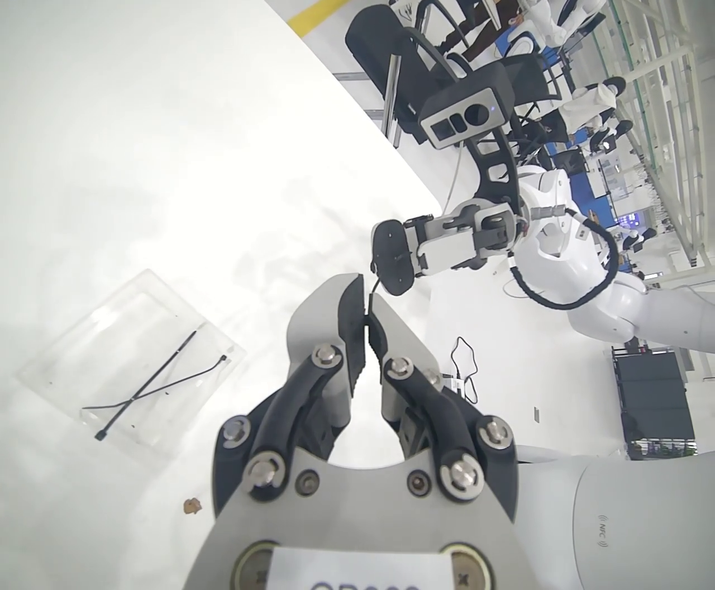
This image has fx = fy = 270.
The camera's distance to point (x=542, y=542) comes out to 0.33 meters.
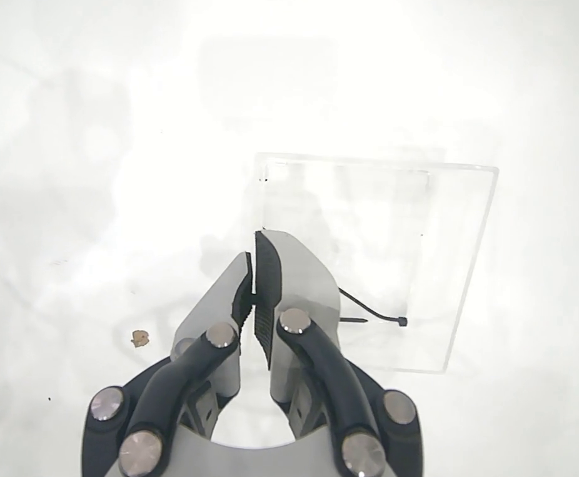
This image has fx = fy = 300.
The camera's distance to point (x=14, y=465) comes out to 0.21 meters.
